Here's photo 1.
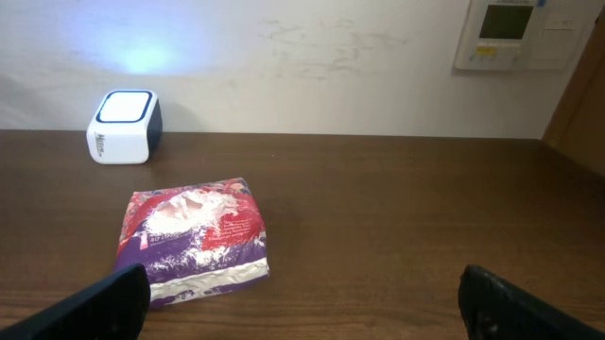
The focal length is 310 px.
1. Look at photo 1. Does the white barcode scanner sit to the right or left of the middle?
left
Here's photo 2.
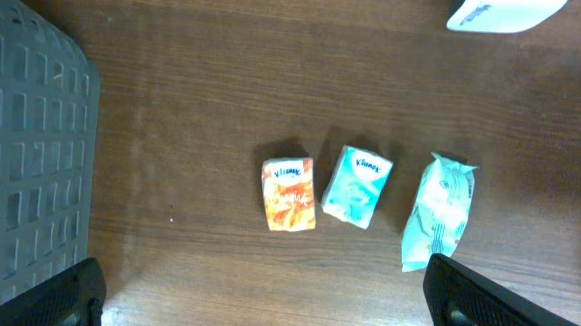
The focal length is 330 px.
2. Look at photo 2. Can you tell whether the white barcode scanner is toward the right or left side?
right
